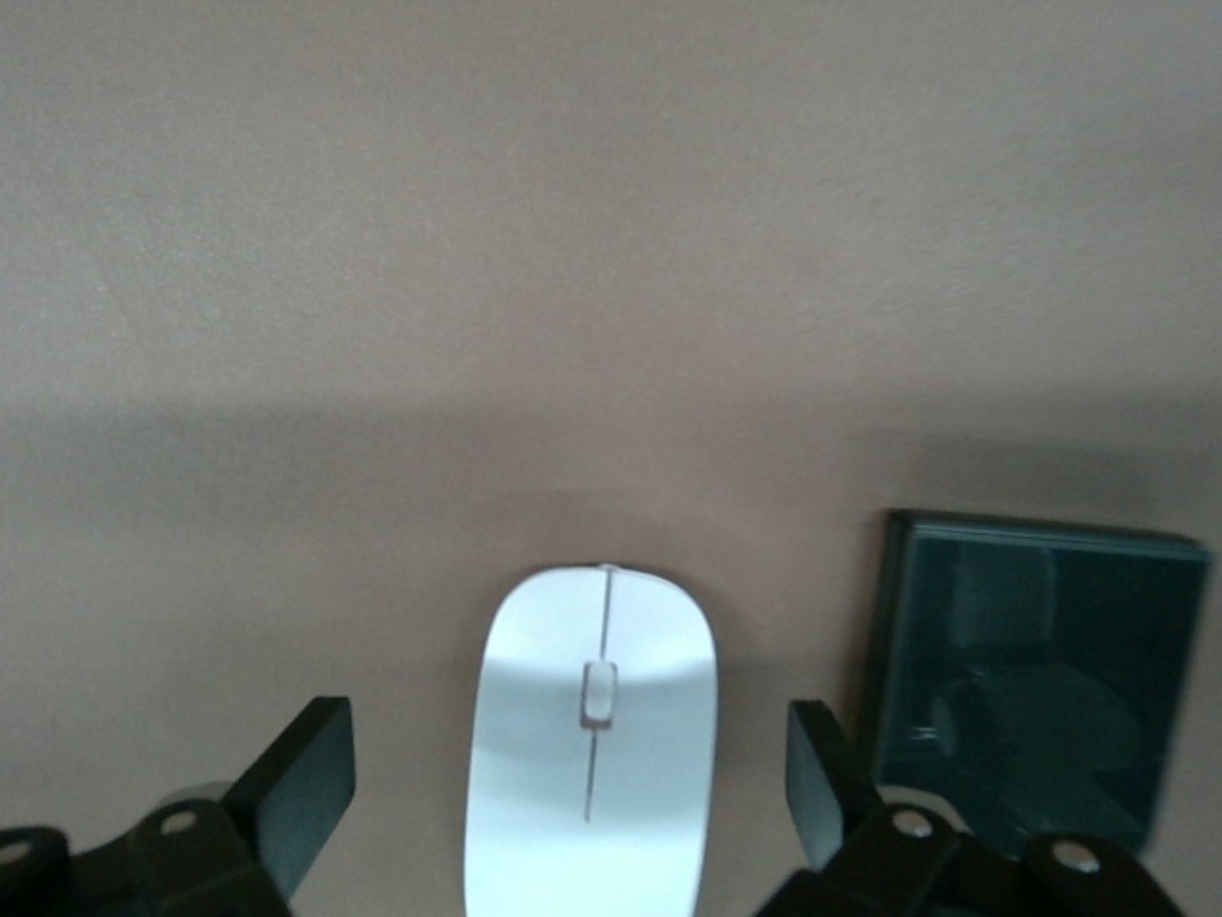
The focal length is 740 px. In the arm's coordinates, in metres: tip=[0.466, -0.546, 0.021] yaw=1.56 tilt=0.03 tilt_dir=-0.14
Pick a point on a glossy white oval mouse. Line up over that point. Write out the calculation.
Glossy white oval mouse: pixel (594, 751)
Spot straight below the gripper: (571, 738)
Gap right in the picture ~ 0.005 m
Gap up in the picture ~ -0.003 m
Picture right, in the arm's axes = (cos(yaw), sin(yaw)) = (cos(1.56), sin(1.56)) = (0.011, 1.000)
Picture up, in the arm's axes = (-sin(yaw), cos(yaw)) = (-1.000, 0.011)
Move = gap right * picture right + gap up * picture up = 0.005 * (0.011, 1.000) + (-0.003) * (-1.000, 0.011) = (0.003, 0.005) m
Target = tip + move = (0.466, -0.546) + (0.003, 0.005) = (0.469, -0.541) m
Distance to move = sqrt(0.003**2 + 0.005**2) = 0.006 m
Already lined up (within 0.02 m)? 0.006 < 0.02, so yes
